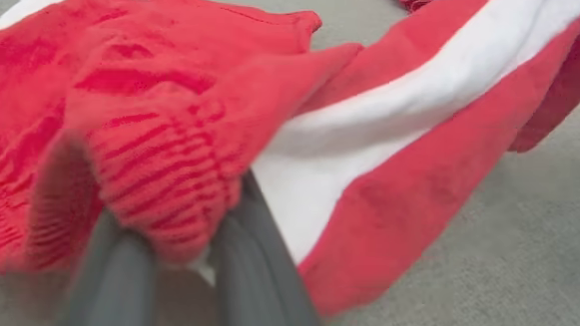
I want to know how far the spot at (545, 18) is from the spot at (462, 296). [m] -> 0.125 m.
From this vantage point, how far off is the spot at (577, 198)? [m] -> 0.328 m.
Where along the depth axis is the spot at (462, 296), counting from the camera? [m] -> 0.244 m.
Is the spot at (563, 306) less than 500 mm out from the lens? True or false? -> True.
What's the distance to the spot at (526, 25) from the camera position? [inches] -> 8.1 in.
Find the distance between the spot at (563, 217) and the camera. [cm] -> 30.9 cm.
